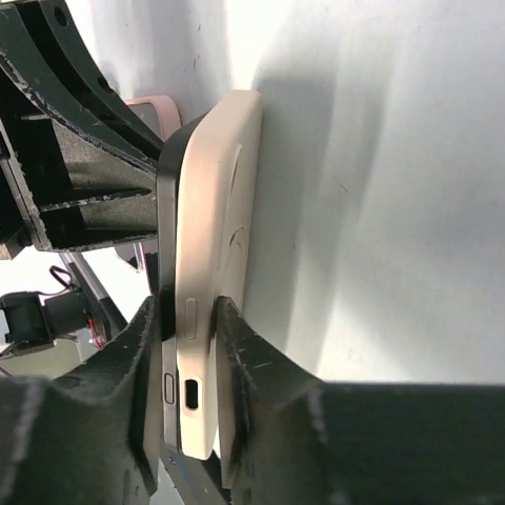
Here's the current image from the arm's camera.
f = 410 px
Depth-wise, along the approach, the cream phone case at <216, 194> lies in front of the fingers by 6 mm.
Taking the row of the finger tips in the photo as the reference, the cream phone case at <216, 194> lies above it.
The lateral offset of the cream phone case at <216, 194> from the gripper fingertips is 7 mm to the right.
